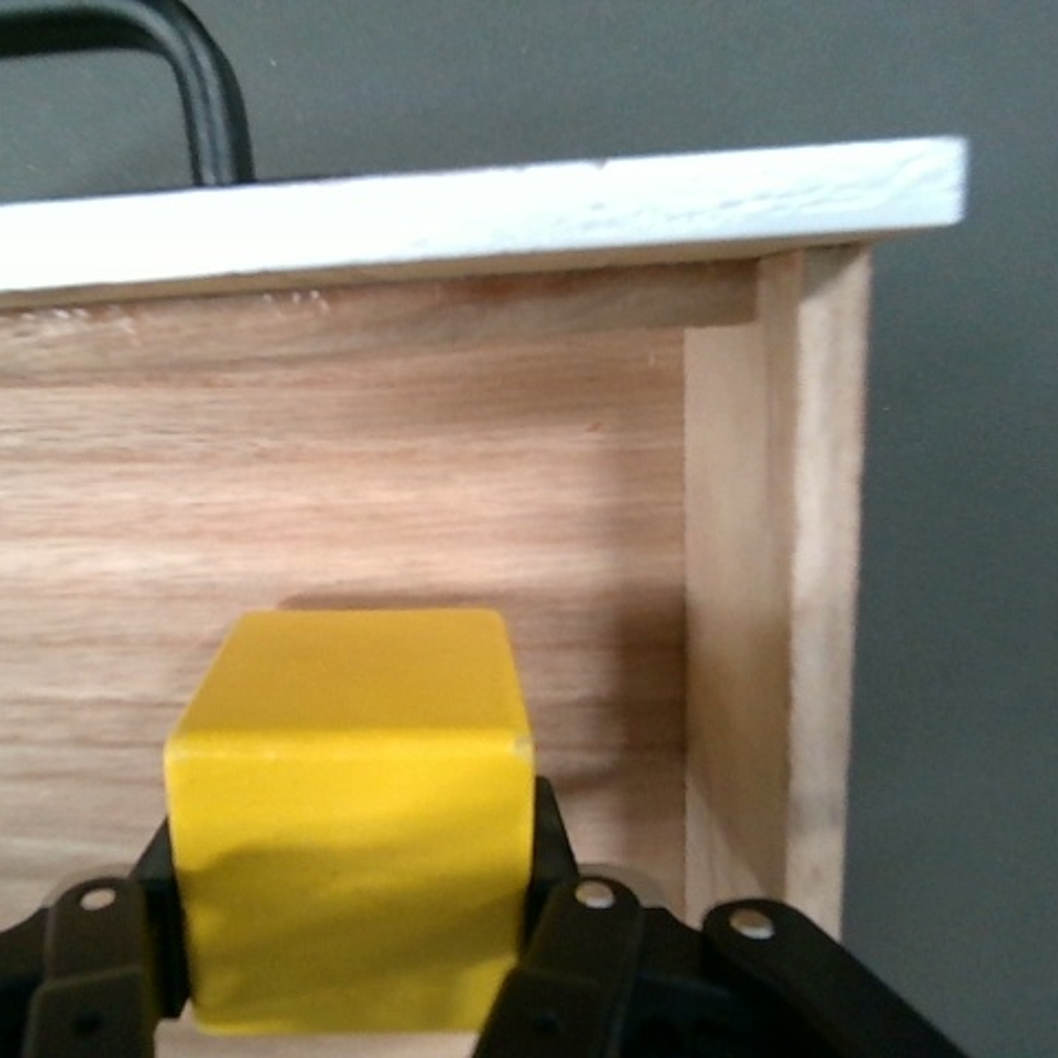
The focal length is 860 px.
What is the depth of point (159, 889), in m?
0.123
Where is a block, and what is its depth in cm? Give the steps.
Pixel: (349, 750)
Edge pixels: (170, 822), (532, 822)
Apparent size = 532 − 170 = 362 px
Real size ≈ 4.8 cm
Distance = focal length × real size ÷ apparent size = 860 × 4.8 ÷ 362 = 11.4 cm
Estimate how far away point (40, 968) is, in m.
0.105
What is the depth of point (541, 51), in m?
0.241
